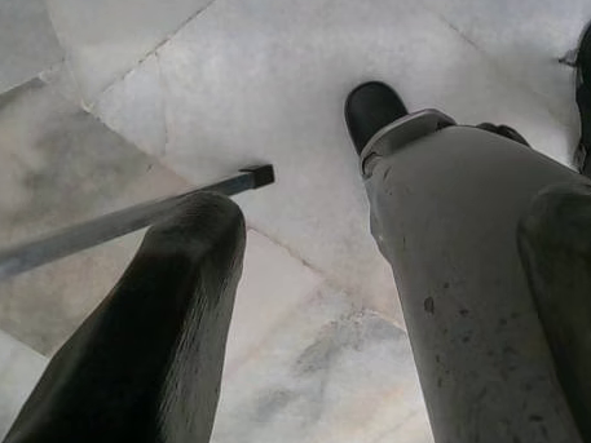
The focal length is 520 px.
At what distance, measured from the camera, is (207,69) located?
0.554 metres

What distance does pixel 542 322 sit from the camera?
0.088m

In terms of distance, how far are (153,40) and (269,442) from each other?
0.518 metres

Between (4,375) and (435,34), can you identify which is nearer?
(435,34)

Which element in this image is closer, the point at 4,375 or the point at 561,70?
the point at 561,70

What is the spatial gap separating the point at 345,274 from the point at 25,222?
14.78 inches

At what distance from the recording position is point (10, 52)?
0.558 metres

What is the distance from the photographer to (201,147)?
0.581m

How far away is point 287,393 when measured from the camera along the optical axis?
673 millimetres

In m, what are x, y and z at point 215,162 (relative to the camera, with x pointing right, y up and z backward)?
(-0.089, 0.067, -0.586)

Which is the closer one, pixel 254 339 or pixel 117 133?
pixel 117 133

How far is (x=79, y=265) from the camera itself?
630 millimetres

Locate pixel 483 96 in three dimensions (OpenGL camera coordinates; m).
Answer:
(0.206, 0.138, -0.544)

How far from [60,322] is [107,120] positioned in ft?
0.844

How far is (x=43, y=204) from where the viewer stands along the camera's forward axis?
0.611 m

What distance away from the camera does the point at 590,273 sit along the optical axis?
71 mm

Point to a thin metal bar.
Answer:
(70, 239)
